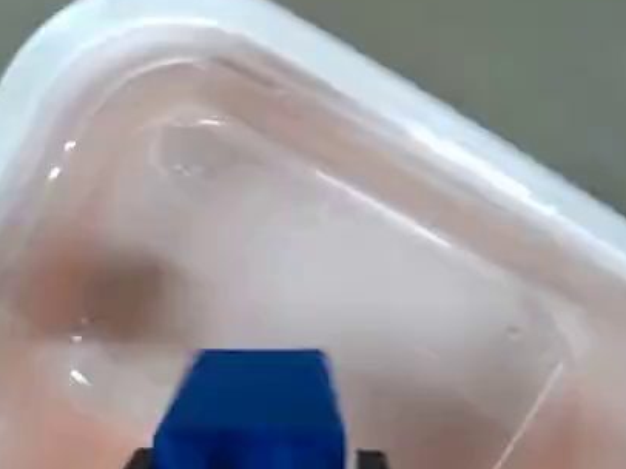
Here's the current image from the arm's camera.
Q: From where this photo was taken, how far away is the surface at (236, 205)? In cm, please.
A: The surface at (236, 205) is at a depth of 31.9 cm.
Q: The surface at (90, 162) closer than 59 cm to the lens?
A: yes
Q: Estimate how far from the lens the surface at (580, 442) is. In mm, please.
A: The surface at (580, 442) sits 355 mm from the camera.
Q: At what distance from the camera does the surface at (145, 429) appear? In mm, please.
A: The surface at (145, 429) appears at a camera distance of 325 mm.
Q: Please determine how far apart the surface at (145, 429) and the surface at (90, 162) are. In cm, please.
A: The straight-line distance between the surface at (145, 429) and the surface at (90, 162) is 14.9 cm.
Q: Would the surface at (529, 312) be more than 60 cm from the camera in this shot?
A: no
